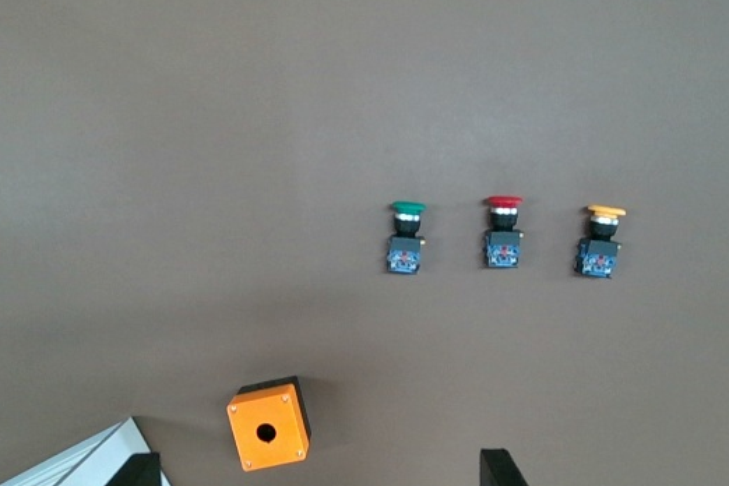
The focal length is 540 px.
The left-right offset of the orange box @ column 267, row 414 with respect to the end effector is 8.3 cm left.
The approach depth from the fingertips to the orange box is about 41.3 cm.
